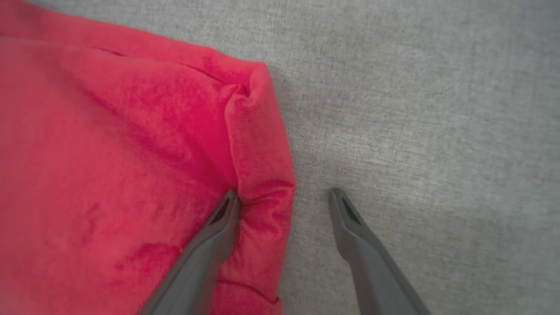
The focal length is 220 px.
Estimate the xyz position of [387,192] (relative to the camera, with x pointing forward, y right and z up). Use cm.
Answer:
(9.4, 4.7, -1.6)

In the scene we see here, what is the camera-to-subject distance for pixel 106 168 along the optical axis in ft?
0.319

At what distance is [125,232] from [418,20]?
168 millimetres

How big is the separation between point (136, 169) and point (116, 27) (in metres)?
0.072

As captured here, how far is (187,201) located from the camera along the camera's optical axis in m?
0.095

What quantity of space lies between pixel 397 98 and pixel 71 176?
15.7cm

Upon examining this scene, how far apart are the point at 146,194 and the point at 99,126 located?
3.9 cm

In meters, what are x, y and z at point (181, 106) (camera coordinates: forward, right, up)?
(0.095, -0.043, 0.022)

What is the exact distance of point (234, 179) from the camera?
0.312ft

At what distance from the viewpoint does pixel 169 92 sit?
0.095 metres

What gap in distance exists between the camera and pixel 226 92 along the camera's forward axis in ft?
0.304

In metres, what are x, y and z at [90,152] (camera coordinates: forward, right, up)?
(0.098, -0.087, 0.002)

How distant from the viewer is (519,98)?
0.091m

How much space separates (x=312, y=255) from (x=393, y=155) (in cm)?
5.7

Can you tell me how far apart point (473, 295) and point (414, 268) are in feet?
0.094

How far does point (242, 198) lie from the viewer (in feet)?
0.298

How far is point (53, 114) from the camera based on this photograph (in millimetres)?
99

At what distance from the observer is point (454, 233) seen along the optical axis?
0.296 ft
